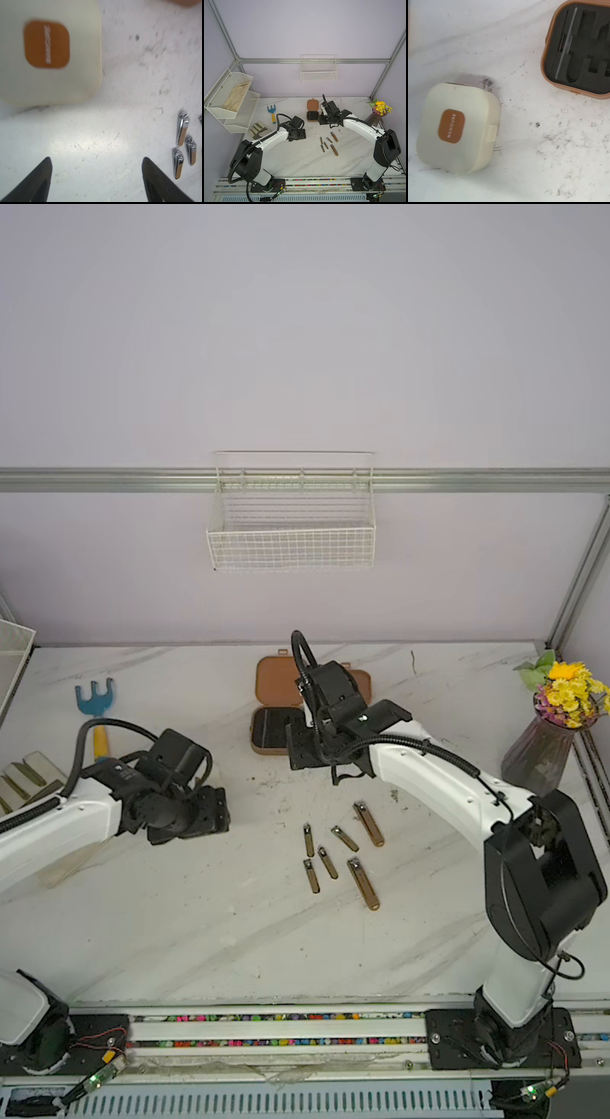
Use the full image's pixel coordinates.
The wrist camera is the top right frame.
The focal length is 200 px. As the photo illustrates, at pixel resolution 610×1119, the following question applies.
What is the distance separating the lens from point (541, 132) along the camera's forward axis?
0.837 feet

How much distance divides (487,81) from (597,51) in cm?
16.4

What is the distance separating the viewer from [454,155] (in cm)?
29.2

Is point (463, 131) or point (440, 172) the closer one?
point (463, 131)

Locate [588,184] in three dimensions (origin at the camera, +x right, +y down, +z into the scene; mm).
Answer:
(92, 92, 211)

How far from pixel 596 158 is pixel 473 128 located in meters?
0.160

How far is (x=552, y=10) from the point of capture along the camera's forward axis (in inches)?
10.92

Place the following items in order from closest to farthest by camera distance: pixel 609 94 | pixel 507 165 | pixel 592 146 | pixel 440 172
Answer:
1. pixel 609 94
2. pixel 592 146
3. pixel 507 165
4. pixel 440 172

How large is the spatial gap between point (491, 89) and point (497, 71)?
0.026 metres

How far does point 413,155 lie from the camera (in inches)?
14.36

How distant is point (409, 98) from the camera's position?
38.9 centimetres

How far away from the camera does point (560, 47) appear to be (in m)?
0.244

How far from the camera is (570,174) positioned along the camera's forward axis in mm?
225

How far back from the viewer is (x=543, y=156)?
0.247 meters

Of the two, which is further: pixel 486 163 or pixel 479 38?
pixel 479 38

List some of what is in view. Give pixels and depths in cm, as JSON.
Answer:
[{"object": "smooth rounded-square cream case", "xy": [459, 127], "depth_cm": 29.0}]

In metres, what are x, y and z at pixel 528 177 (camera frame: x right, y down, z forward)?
(0.026, 0.092, 0.253)

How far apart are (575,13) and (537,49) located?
6.8 centimetres
